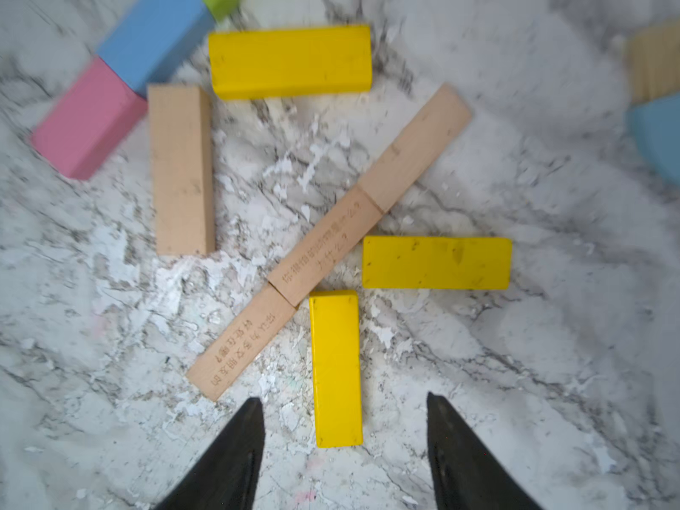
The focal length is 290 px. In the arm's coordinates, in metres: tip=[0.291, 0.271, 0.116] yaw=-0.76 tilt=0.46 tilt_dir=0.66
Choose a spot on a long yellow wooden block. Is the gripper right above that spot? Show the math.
Long yellow wooden block: pixel (336, 366)
Spot straight below the gripper: (329, 339)
Offset right in the image ≈ 0.005 m
Offset up in the image ≈ -0.016 m
Image right, in the arm's axes = (cos(yaw), sin(yaw)) = (cos(-0.76), sin(-0.76)) = (0.725, -0.689)
Image up, in the arm's axes = (-sin(yaw), cos(yaw)) = (0.689, 0.725)
Move = offset right × image right + offset up × image up = 0.005 × (0.725, -0.689) + (-0.016) × (0.689, 0.725) = (-0.007, -0.015) m
Target = tip + move = (0.291, 0.271) + (-0.007, -0.015) = (0.284, 0.256) m
Length of the move = √((-0.007)² + (-0.015)²) = 0.017 m
Lined up (within 0.02 m)? 0.017 < 0.02, so yes
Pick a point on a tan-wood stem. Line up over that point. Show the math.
Tan-wood stem: pixel (328, 242)
Spot straight below the gripper: (329, 339)
Offset right in the image ≈ -0.001 m
Offset up in the image ≈ 0.056 m
Image right, in the arm's axes = (cos(yaw), sin(yaw)) = (cos(-0.76), sin(-0.76)) = (0.725, -0.689)
Image up, in the arm's axes = (-sin(yaw), cos(yaw)) = (0.689, 0.725)
Move = offset right × image right + offset up × image up = -0.001 × (0.725, -0.689) + 0.056 × (0.689, 0.725) = (0.038, 0.041) m
Target = tip + move = (0.291, 0.271) + (0.038, 0.041) = (0.329, 0.312) m
Length of the move = √(0.038² + 0.041²) = 0.056 m
Lined up before moving (within 0.02 m)? 0.056 ≥ 0.02, so no
